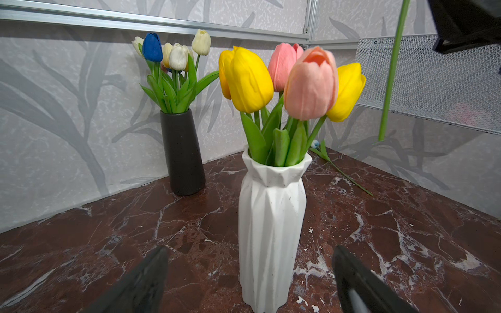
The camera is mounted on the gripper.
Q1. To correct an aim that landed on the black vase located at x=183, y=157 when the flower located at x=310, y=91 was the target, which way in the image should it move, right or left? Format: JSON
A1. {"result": "right"}

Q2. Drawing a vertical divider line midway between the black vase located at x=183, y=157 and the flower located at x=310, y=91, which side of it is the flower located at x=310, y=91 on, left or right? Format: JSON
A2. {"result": "right"}

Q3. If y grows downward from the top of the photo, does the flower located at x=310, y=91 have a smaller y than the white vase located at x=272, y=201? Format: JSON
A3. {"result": "yes"}

